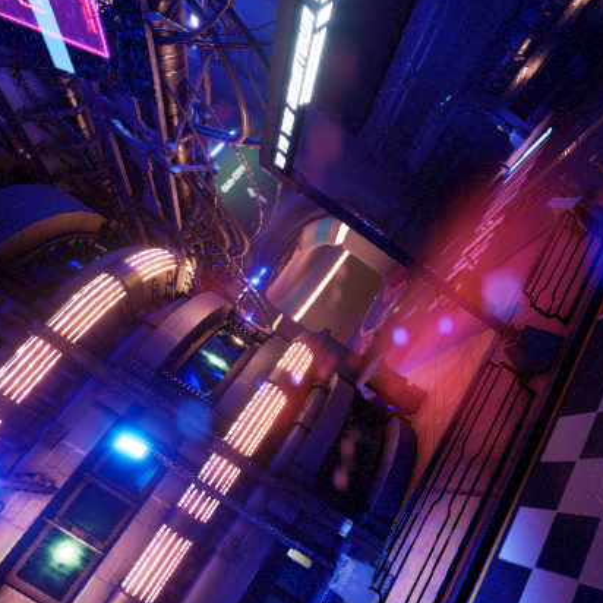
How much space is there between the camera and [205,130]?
1388cm

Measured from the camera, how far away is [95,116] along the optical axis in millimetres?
15182

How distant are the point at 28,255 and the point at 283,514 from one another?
915 cm

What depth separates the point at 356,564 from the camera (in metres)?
9.38

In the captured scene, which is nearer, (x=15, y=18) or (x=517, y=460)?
(x=517, y=460)

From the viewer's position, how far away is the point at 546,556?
6032mm

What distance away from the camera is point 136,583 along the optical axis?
9.18 m

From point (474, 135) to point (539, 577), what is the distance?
3421 cm

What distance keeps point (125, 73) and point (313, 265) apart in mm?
66550

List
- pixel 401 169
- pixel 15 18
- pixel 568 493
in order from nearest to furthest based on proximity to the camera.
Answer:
1. pixel 568 493
2. pixel 15 18
3. pixel 401 169

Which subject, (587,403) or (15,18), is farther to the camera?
(15,18)

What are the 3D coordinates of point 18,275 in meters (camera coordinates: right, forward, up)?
(-6.71, 12.03, 0.50)

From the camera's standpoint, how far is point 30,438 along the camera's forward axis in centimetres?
1077

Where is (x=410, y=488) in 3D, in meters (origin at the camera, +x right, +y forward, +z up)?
(2.88, 11.57, -4.93)

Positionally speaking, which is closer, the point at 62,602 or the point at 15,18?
the point at 62,602

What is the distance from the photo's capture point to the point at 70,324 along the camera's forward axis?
10.9m

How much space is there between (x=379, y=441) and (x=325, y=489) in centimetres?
255

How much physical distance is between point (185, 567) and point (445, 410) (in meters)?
7.87

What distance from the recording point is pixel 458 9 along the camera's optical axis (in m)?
29.7

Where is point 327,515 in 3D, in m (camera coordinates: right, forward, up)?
(0.65, 10.86, -5.27)

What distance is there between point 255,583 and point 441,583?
4.77 meters

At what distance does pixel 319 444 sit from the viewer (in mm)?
11674

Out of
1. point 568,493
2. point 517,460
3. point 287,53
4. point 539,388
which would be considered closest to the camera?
point 568,493
